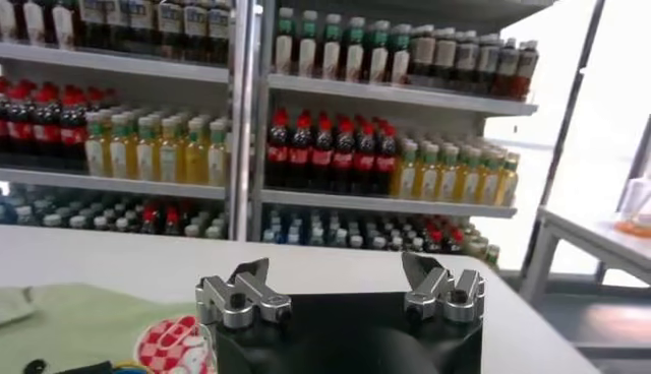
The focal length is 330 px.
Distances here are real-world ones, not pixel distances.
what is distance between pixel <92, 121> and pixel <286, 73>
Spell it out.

Sixty-one centimetres.

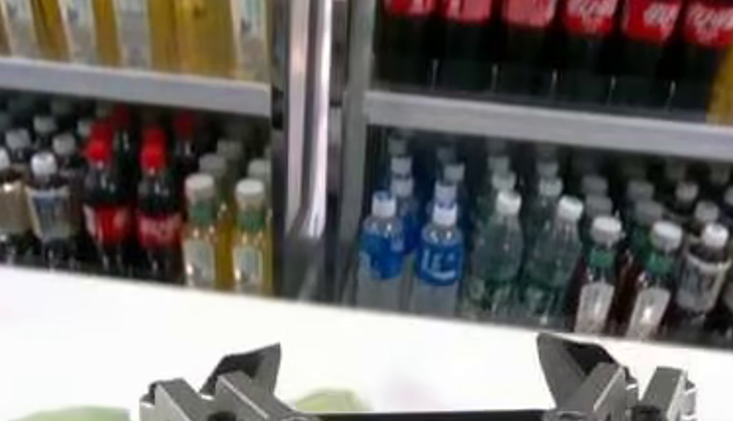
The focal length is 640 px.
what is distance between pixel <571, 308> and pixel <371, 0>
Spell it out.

Fifty centimetres.

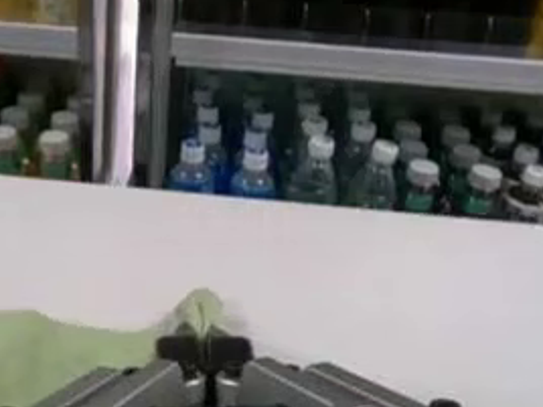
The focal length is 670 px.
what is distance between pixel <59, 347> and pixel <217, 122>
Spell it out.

Seventy-five centimetres.

